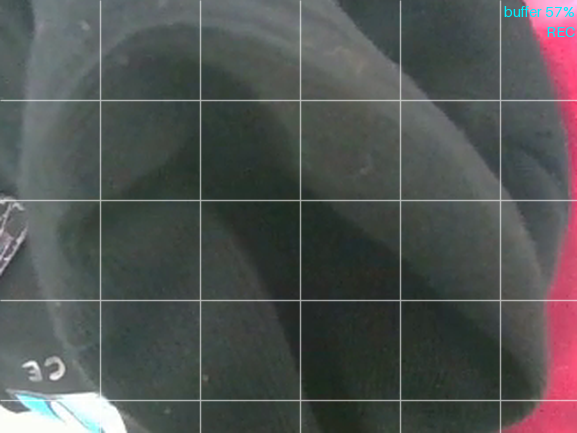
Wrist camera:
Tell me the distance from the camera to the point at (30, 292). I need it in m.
Roughly 0.239 meters.
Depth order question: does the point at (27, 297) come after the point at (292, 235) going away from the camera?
yes
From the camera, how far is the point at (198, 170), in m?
The depth is 0.086 meters.
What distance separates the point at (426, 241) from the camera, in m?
Somewhere near 0.085 meters.
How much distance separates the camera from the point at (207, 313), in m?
The point at (207, 313) sits about 0.082 meters away.
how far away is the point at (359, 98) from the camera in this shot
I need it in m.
0.079 meters, roughly.
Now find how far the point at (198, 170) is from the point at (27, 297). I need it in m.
About 0.176 meters.
